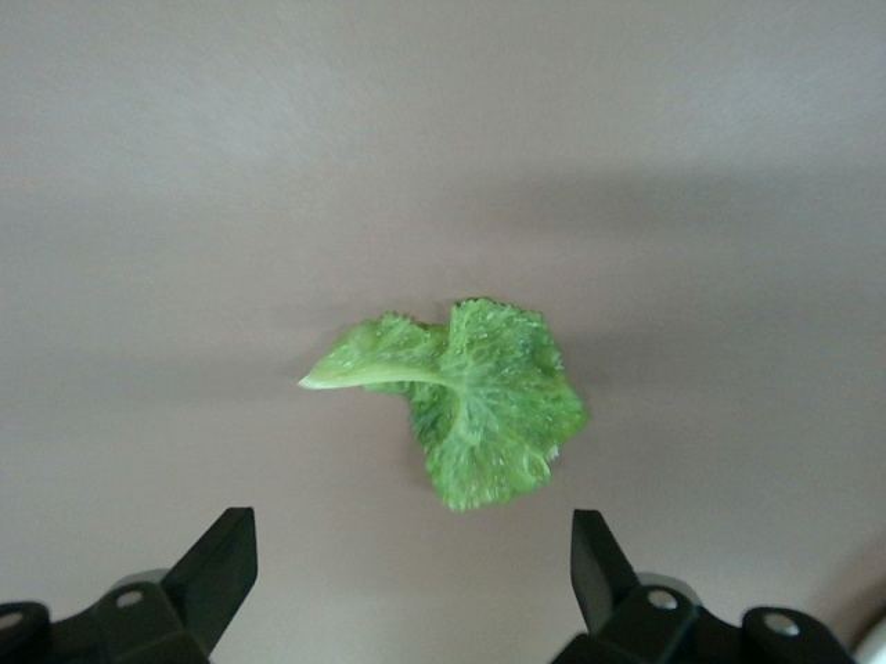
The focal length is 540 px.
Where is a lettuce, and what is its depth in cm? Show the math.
Location: (496, 408)
Endpoints: (381, 317), (552, 459)
Apparent size = √((552 - 381)² + (459 - 317)²) = 222 px
Physical size ≈ 14.3 cm
Distance from the camera = focal length × physical size / apparent size = 540 × 14.3 / 222 = 34.8 cm
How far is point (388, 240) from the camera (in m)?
0.31
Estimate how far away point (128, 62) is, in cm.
28.3
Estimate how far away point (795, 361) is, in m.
0.34
